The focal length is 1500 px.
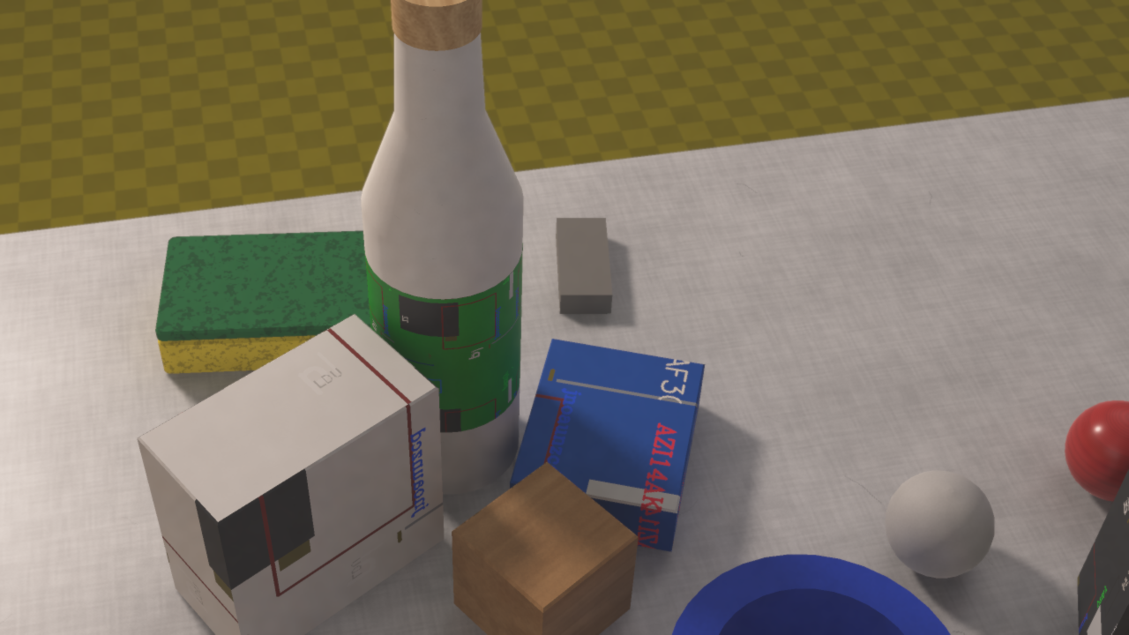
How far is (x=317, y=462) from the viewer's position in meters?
0.524

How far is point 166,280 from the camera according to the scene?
0.678m

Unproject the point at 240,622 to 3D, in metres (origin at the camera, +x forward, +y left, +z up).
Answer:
(0.545, 0.118, -0.111)

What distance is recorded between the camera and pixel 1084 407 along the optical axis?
2.231 feet

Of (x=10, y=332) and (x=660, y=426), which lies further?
(x=10, y=332)

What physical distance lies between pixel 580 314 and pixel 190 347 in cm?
18.0

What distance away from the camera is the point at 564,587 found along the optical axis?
54.3 cm

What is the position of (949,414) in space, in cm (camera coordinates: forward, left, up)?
(67.5, -17.3, -4.3)

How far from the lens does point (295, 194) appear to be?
2034 millimetres

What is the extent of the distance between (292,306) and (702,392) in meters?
0.188

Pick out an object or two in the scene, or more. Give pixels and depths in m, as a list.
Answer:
- ball [939, 524]: 0.583 m
- block [543, 561]: 0.550 m

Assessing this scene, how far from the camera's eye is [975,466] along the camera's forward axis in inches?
25.74

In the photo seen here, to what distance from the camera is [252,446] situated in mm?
528

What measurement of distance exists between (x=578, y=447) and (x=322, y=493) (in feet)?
0.404

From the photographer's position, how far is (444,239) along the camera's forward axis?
533 millimetres

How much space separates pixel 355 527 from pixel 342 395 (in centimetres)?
5.4

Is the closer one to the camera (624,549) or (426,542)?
(624,549)

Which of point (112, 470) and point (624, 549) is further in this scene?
point (112, 470)
